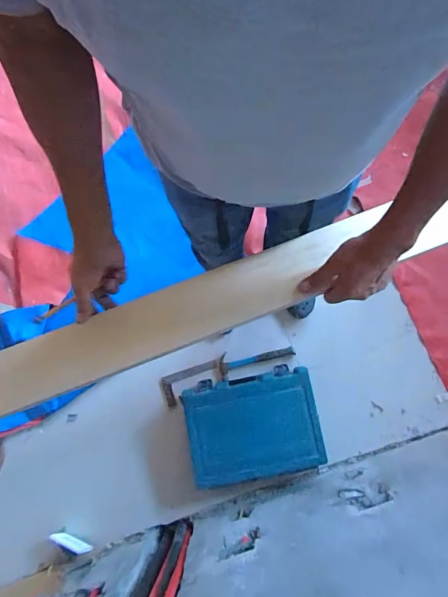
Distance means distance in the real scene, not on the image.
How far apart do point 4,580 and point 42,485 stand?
0.246m

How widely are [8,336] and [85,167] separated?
1.048 metres

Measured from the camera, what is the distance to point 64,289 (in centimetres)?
142.1

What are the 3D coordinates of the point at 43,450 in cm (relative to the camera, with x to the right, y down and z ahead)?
(-61.3, 51.5, 126.1)

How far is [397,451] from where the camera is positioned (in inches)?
46.47

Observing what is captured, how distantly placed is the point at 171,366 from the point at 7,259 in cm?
75.2

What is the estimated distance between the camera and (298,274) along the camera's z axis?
562 millimetres

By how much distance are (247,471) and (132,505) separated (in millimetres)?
429

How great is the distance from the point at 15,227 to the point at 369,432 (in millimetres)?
1520

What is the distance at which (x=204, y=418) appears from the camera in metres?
1.174

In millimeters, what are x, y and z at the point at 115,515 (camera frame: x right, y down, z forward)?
(-352, 705, 1218)

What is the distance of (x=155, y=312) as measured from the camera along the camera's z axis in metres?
0.587

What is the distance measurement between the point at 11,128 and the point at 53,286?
756mm

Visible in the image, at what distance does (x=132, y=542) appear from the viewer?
1.179 m

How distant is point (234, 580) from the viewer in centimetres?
79.2

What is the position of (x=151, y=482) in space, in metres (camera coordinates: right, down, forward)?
(-0.244, 0.621, 1.256)

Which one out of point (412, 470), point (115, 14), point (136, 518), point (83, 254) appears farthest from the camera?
point (136, 518)

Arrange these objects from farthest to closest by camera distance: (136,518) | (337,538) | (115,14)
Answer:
(136,518), (337,538), (115,14)

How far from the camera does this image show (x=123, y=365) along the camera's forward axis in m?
0.561

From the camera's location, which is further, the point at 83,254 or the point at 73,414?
the point at 73,414

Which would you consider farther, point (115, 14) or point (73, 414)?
point (73, 414)

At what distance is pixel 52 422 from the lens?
128.2 cm
